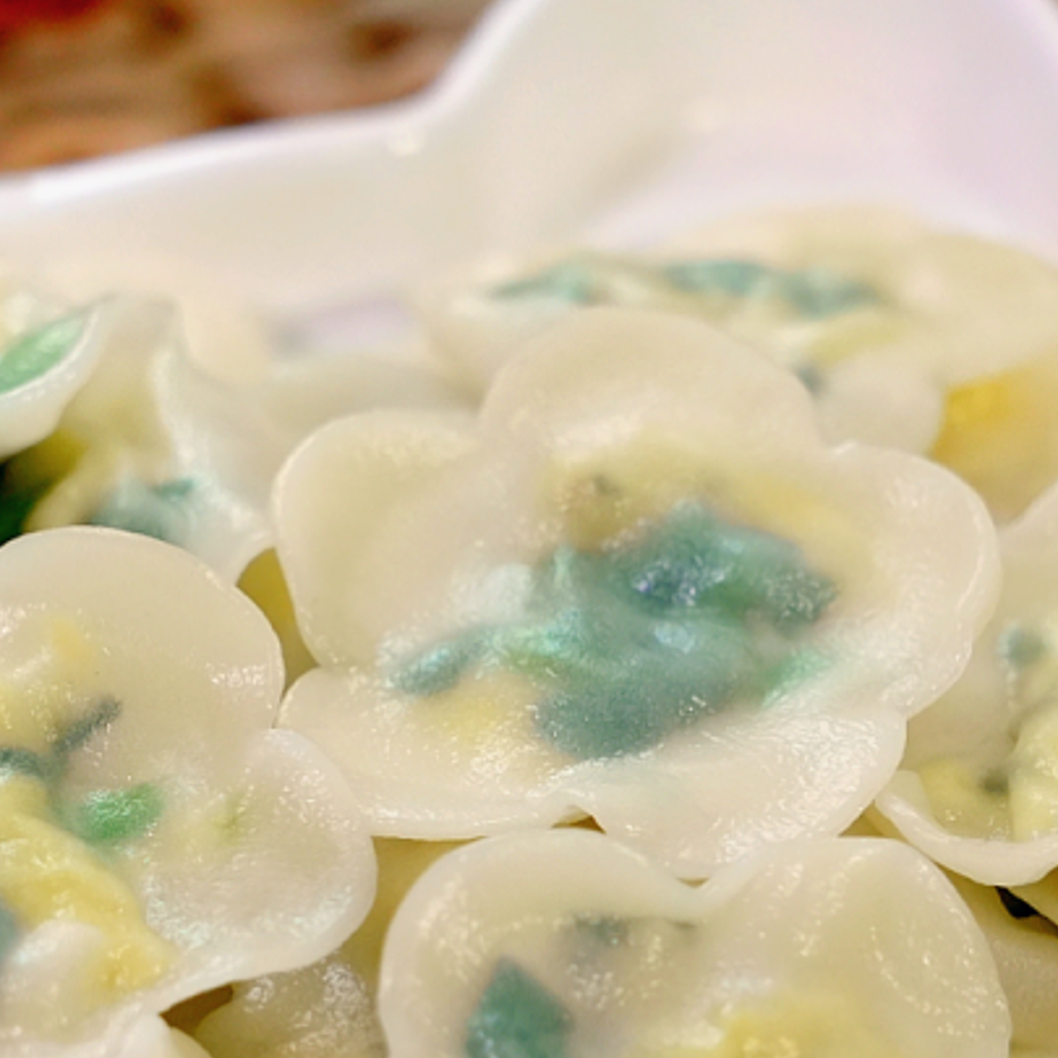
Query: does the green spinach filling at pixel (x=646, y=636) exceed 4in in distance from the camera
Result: yes
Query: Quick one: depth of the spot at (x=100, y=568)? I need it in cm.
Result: about 24.3cm
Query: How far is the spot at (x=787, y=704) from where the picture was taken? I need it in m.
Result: about 0.242m
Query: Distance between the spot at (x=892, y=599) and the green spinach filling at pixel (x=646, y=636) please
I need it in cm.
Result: about 1.5cm
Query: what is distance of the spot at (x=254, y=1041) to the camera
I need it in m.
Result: about 0.237m
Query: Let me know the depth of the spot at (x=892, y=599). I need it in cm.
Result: about 24.7cm
